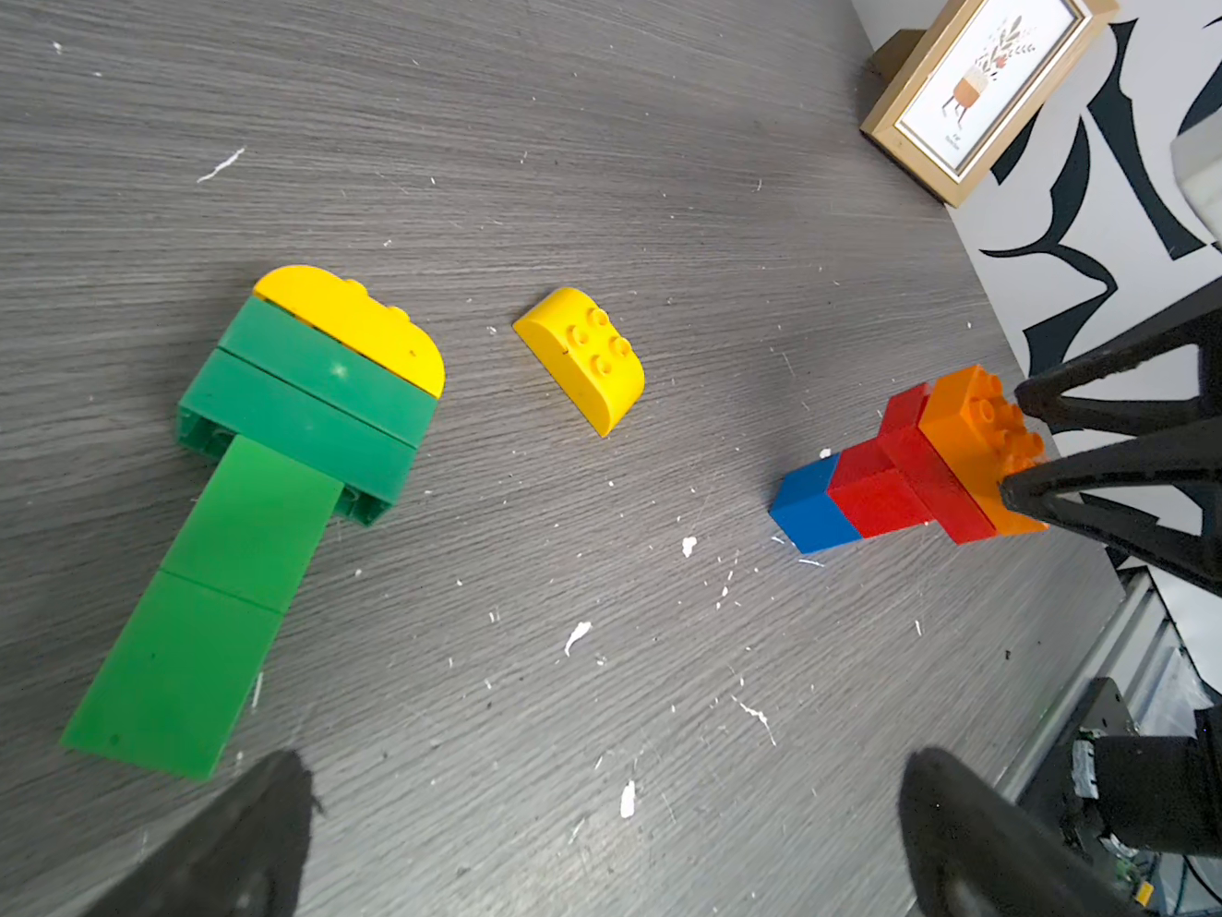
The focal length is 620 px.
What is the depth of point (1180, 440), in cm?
19.2
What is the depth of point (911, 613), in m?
0.38
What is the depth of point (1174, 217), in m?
0.58
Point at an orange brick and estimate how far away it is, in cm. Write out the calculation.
Position in the image: (976, 430)
Opposite edges: (958, 479), (1026, 429)
Size in the image = √((1026 - 958)² + (479 - 429)²) = 84 px
Real size ≈ 3.4 cm
Distance = focal length · real size / size in the image = 620 · 3.4 / 84 = 25.1 cm
